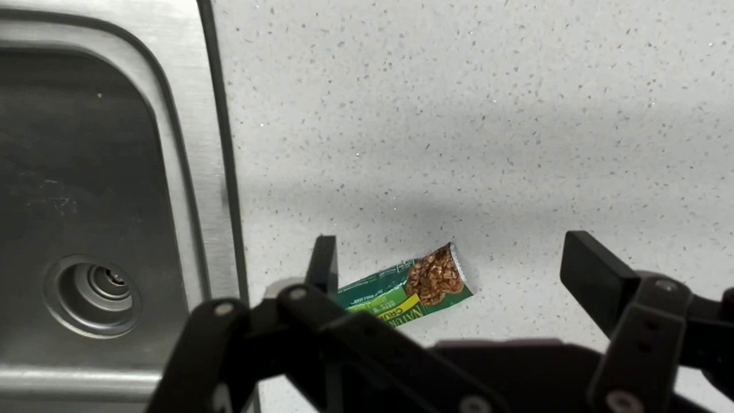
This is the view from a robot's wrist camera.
Please tell me the depth of the packet at (410, 289) as seen from the camera.
29.7 cm from the camera.
Estimate how far from the lens the spot at pixel (186, 257) is.
It's roughly 31.6 cm from the lens.
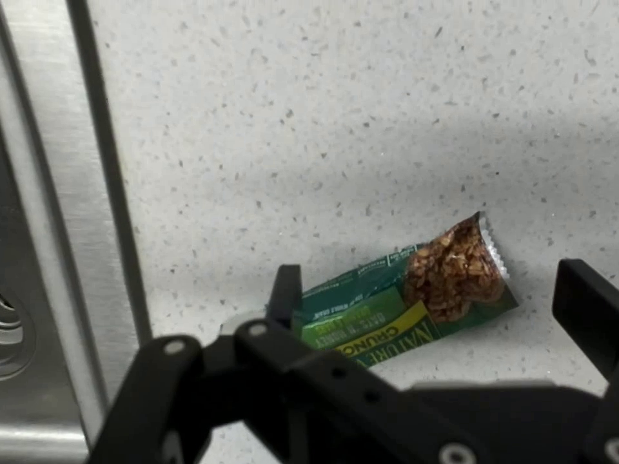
Please tell me the depth of the packet at (374, 309) as seen from the camera.
19.3 cm from the camera.
Estimate how far from the lens the spot at pixel (351, 366) is.
It's roughly 9.2 cm from the lens.
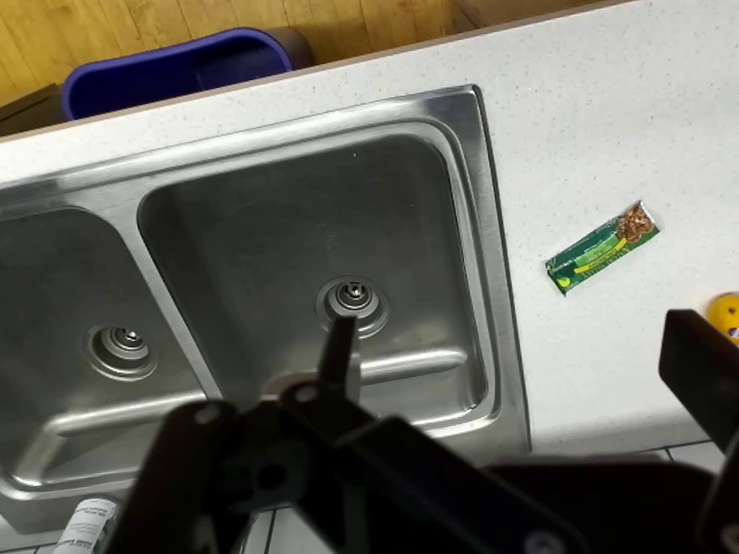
Please tell me the depth of the yellow-orange fruit at (736, 317) as seen from the camera.
66.1 cm from the camera.
Estimate how far from the lens the white counter at (600, 138) is.
It's roughly 57.5 cm from the lens.
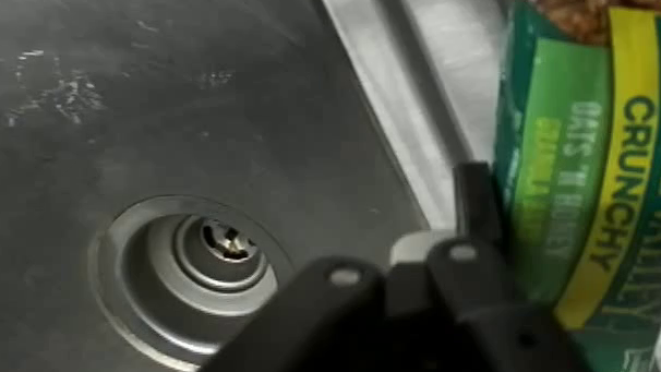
Please tell me the depth of the spot at pixel (313, 160) as seen from the camera.
39.1 cm from the camera.
Estimate how far from the lens the spot at pixel (339, 192) is.
It's roughly 39.7 cm from the lens.
